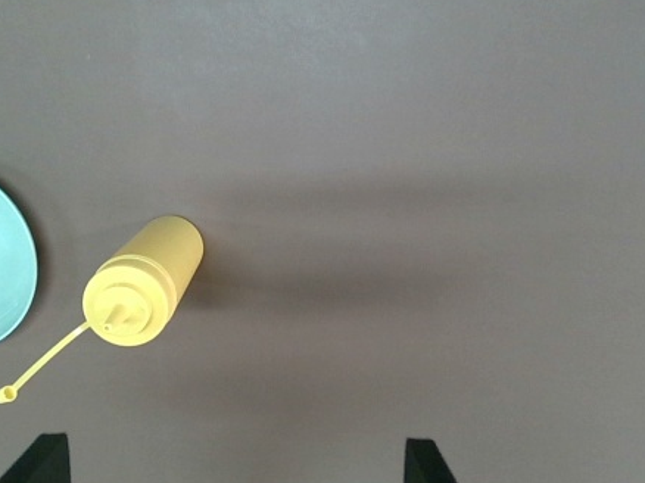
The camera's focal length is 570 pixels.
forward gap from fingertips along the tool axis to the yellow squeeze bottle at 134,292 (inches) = 9.0
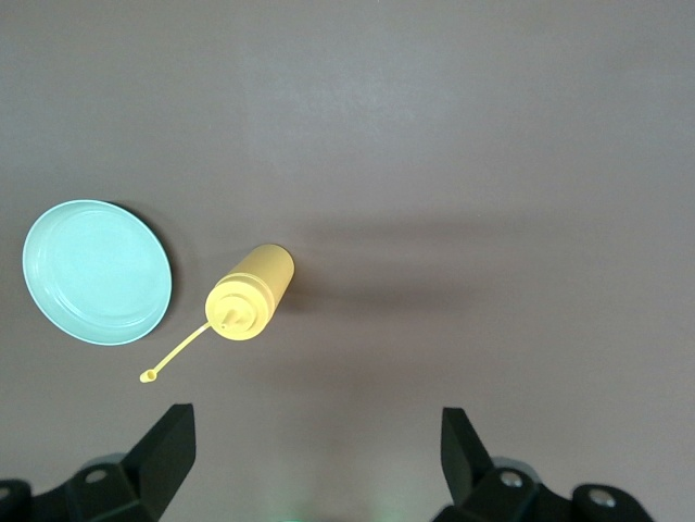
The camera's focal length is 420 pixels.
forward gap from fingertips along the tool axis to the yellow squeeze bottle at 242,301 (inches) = 9.0
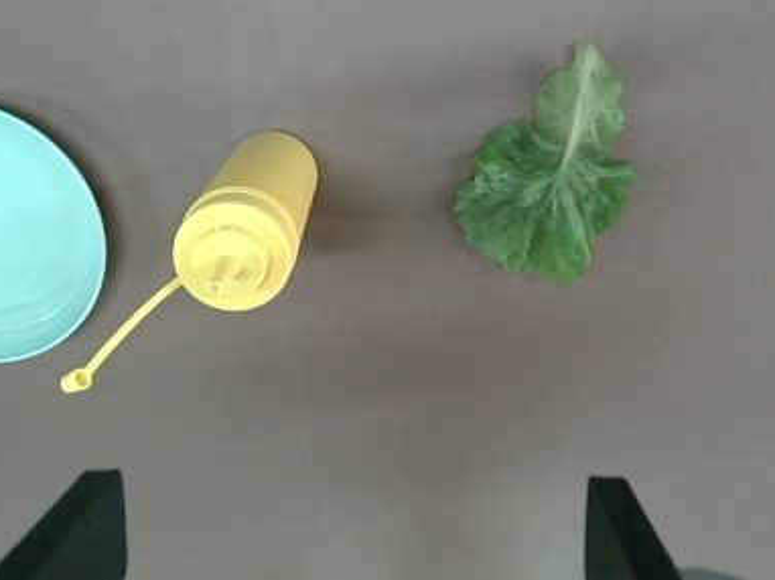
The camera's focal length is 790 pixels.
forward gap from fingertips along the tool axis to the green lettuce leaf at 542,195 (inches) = 15.5
